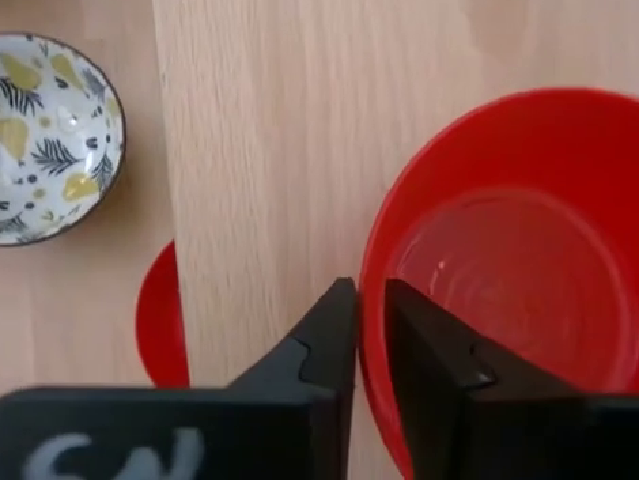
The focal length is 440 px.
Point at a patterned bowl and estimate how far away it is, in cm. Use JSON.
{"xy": [7, 114], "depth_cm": 27.7}
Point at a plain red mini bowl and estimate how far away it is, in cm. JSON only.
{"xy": [568, 220], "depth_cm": 14.0}
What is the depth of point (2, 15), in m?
0.314
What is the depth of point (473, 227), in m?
0.138
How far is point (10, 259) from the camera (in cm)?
28.6
